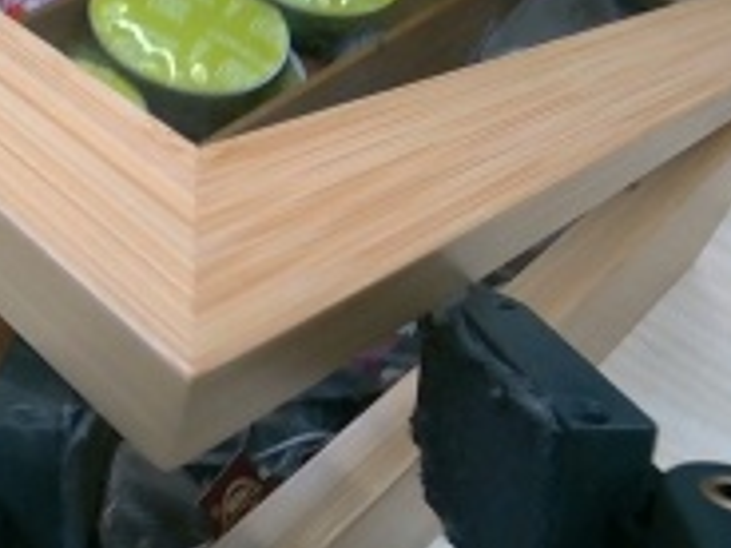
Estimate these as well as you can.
The camera sees pixel (45, 502) at a depth of 6.7cm.
Along the camera's viewing axis, pixel (73, 387) is 7.6cm out.
Seen from the camera, pixel (633, 450) lies at a depth of 7.3cm.
The depth of pixel (721, 248) is 30.4cm.
Pixel (462, 347) appears at a camera distance of 8.5cm.
The 3D distance between pixel (33, 478) and pixel (45, 502) comes to 0.2cm.
The distance from pixel (633, 450) to pixel (45, 264) is 5.0cm.
